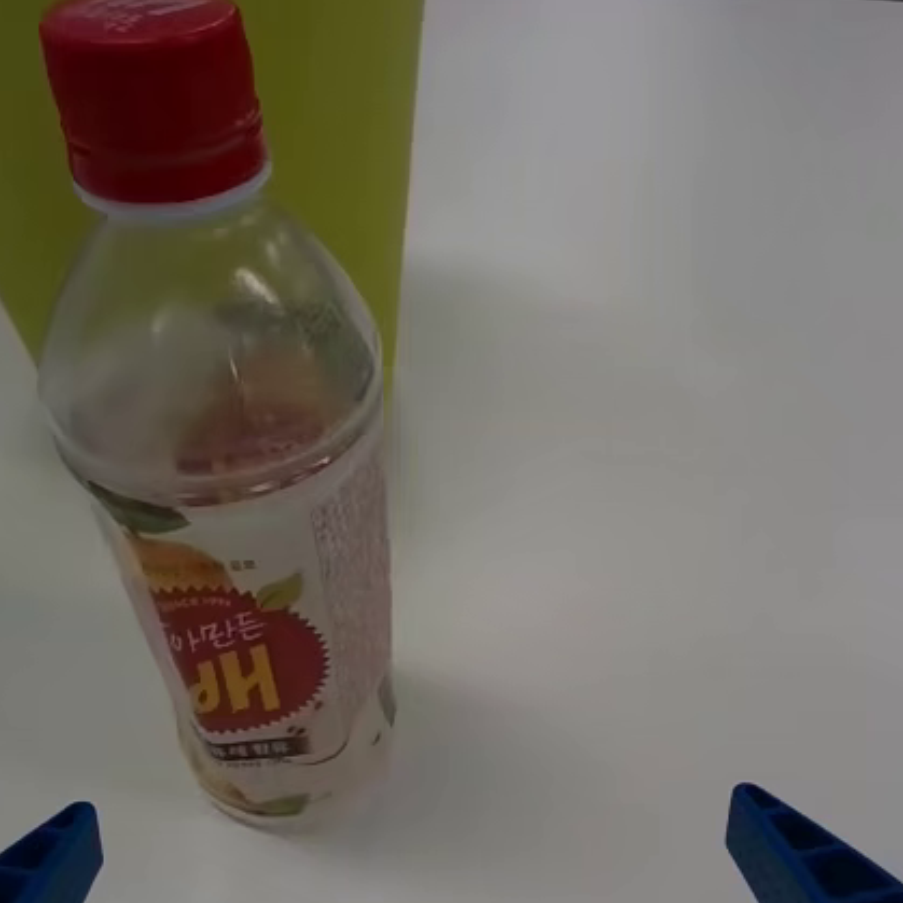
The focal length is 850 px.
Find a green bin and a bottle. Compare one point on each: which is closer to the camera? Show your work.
Green bin: at (332, 35), depth ~ 24.6 cm
Bottle: at (235, 423), depth ~ 14.8 cm
Compare the depths: 14.8 < 24.6
Closer to the camera: bottle
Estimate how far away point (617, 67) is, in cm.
61.5
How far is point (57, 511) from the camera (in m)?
0.35
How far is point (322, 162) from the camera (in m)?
0.27
